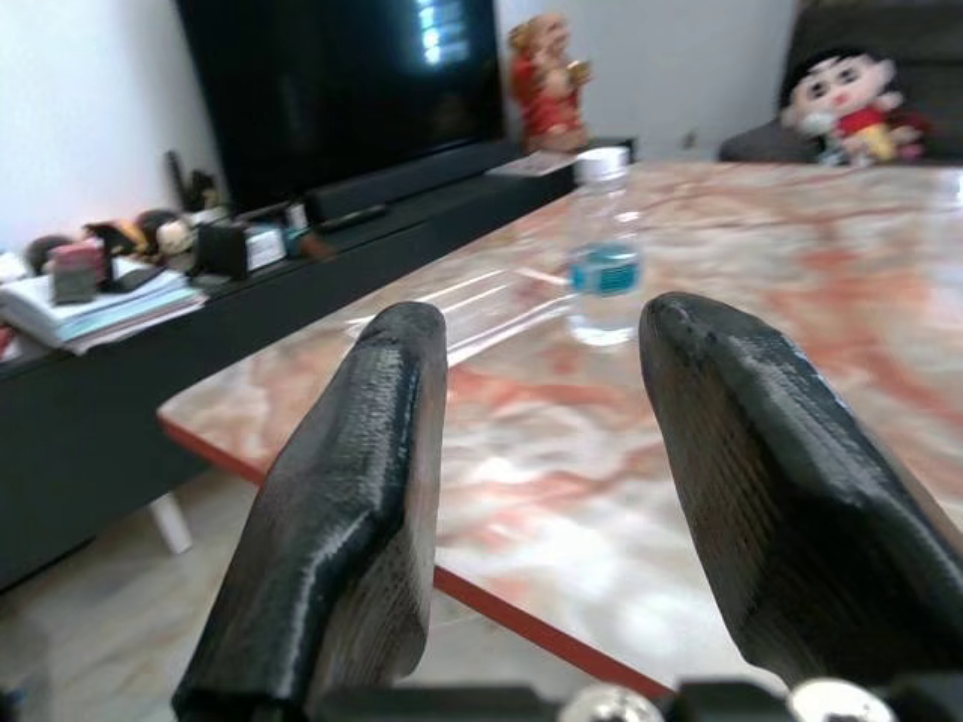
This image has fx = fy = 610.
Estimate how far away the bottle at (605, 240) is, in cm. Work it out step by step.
Real span ≈ 14.0 cm
Endpoints: (605, 148), (605, 345)
Span in the image = 345 - 148 = 197 px
Distance from the camera = focal length · real span / span in the image = 610 · 14.0 / 197 = 43.4 cm
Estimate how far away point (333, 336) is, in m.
0.528
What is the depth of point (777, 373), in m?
0.066
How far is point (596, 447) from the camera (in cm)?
35.4
